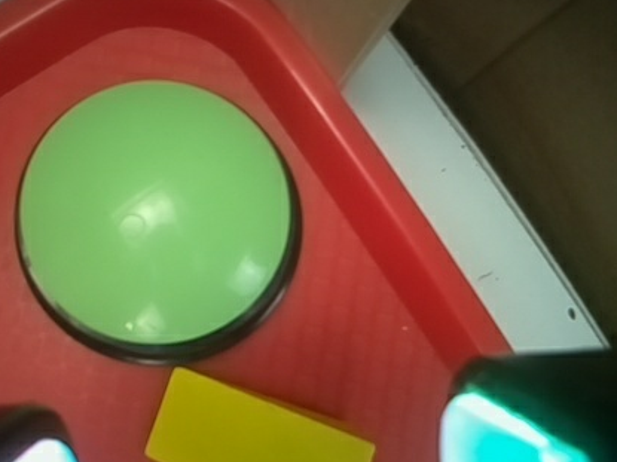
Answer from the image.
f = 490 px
<question>Please tell me the depth of the spot at pixel (162,343) as seen from the camera. Give it in centimeters. Just the number.</question>
<answer>12.0</answer>
<question>whats closer to the camera the spot at pixel (272,119) or the spot at pixel (210,109)</question>
<answer>spot at pixel (210,109)</answer>
<question>Find the distance between the yellow wedge at (259,453) and the camera. Give it in centimeters. Just the number.</question>
<answer>13.5</answer>
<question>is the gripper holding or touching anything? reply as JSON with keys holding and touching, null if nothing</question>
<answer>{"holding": null, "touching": null}</answer>
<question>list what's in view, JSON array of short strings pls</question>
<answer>["green dome button with black base", "yellow block", "red tray", "white strip or panel edge", "brown surface", "gripper fingertips"]</answer>
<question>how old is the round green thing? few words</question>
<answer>Can't tell from a photo.</answer>
<question>What distance is the spot at pixel (52,159) from the camera at (centimeters)? Just the number.</question>
<answer>11.8</answer>
